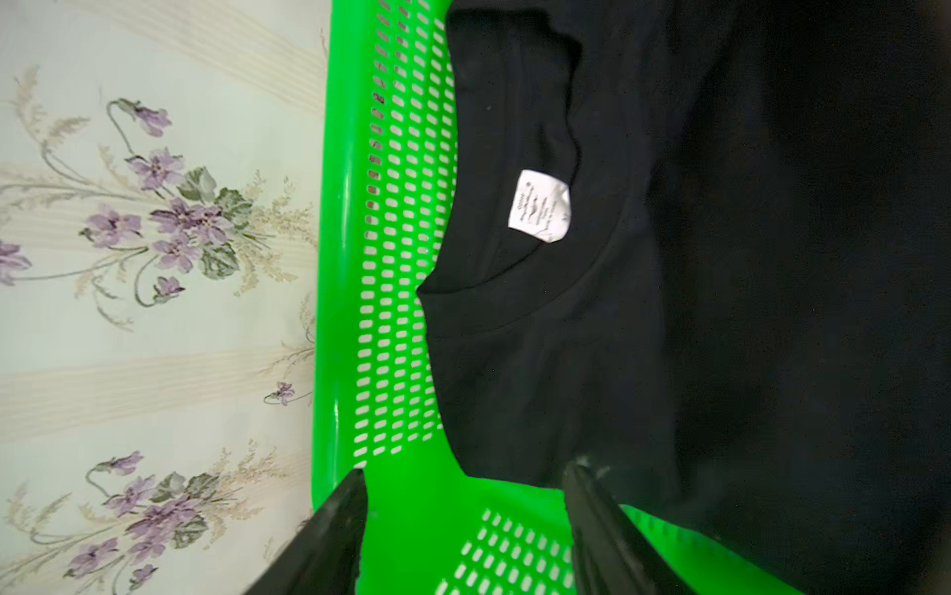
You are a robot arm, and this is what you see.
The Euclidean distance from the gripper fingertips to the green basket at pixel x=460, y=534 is 0.120 m.
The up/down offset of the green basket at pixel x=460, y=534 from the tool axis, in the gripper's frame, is 0.110 m down.
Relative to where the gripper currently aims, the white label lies 0.036 m right and 0.044 m up.
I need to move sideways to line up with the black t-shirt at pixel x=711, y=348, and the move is 0.099 m right.
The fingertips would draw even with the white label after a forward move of 0.108 m.
